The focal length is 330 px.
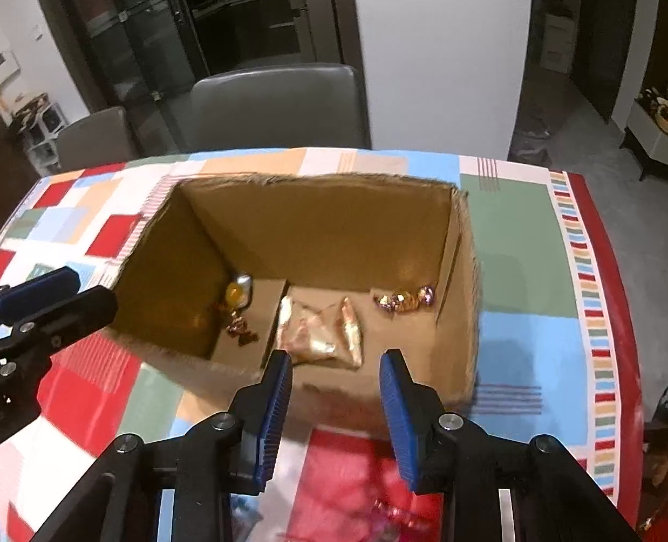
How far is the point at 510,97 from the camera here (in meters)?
0.994

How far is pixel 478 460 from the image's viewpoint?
6.2 centimetres

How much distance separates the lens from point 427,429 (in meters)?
0.076

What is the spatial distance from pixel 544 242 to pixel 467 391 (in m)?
0.309

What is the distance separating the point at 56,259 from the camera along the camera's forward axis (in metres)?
0.478

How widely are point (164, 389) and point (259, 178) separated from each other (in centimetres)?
24.5

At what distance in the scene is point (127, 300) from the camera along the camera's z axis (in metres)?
0.212

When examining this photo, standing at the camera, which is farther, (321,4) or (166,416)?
(321,4)

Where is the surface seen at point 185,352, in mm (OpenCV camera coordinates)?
(-141, 78, 288)

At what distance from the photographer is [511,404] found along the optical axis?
255mm

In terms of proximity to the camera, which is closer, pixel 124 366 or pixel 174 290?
pixel 174 290

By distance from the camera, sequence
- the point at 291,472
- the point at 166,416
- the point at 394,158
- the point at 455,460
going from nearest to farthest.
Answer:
the point at 455,460
the point at 291,472
the point at 166,416
the point at 394,158

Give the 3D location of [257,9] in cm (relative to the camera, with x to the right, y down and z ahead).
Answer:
(-73.6, -248.9, 238.1)

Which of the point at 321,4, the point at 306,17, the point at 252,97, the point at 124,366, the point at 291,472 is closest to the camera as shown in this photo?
the point at 291,472

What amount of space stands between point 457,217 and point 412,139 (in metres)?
1.217

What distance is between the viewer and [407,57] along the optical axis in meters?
0.987

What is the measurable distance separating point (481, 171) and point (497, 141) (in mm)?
947

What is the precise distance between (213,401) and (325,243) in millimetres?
181

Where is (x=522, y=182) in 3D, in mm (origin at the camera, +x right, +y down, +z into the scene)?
(272, -128, 413)

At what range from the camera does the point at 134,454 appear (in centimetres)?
6.1

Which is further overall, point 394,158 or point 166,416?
point 394,158

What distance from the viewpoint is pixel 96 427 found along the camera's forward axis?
28.7 centimetres

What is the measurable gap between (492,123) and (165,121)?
1.648 meters
